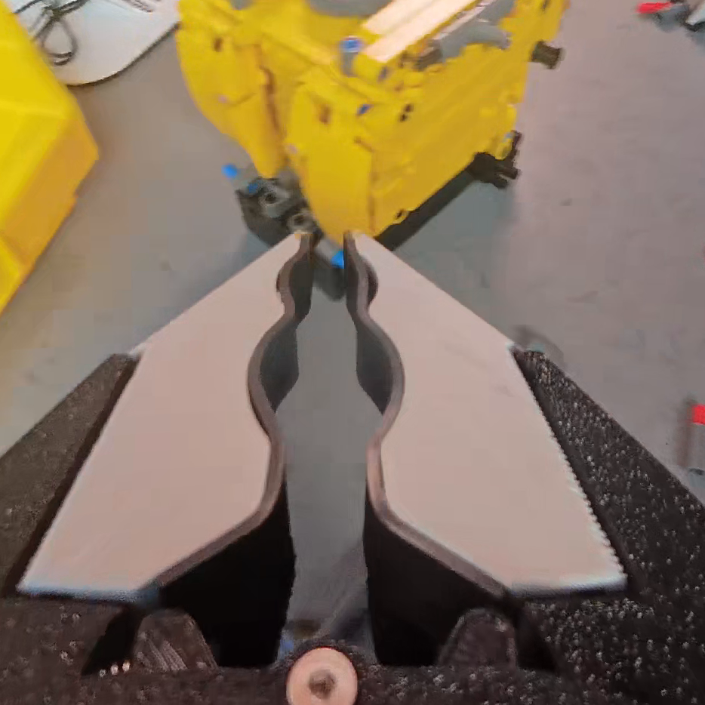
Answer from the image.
- need distance the point at <113, 229> to the yellow brick model at <367, 63>
Reply in plain English.
- A string stretched from the point at <113, 229> to the yellow brick model at <367, 63> would measure 6.2 inches.
- Depth of the yellow brick model at <367, 63> from the viewer? Reply in plain English.
- The yellow brick model at <367, 63> has a depth from the camera of 6.1 inches.
- camera to the point at <253, 654> distance pls
Reply in plain English.
- The depth of the point at <253, 654> is 7.4 inches.
- Where along the depth axis is the point at <53, 338>, counting from the camera? Reply in plain English.
- From where the picture was taken, the point at <53, 338> is about 9.5 inches away.
- Distance of the point at <113, 229> from the lens? Reply in plain English.
- The camera's distance to the point at <113, 229> comes out to 10.4 inches.
- I want the one farther from the camera, the point at <69, 541> or the point at <360, 213>. Reply in plain English.
- Of the point at <69, 541> and the point at <360, 213>, the camera is farther from the point at <360, 213>.
